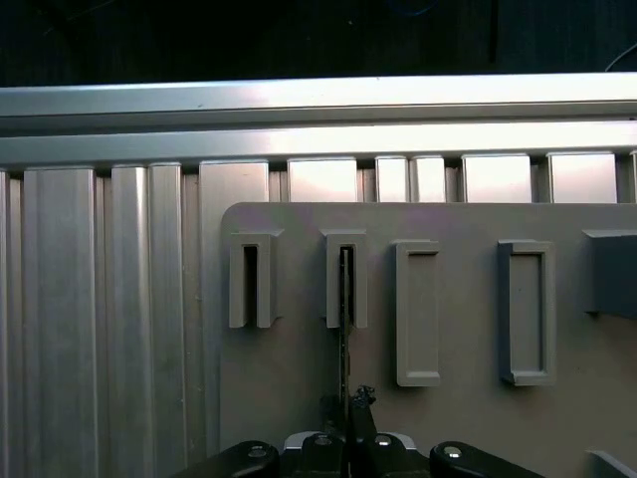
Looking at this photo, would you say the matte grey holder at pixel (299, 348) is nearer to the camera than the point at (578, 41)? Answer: yes
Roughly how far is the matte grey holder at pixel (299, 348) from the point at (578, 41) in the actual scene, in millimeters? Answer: 1282
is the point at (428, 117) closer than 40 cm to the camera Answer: yes
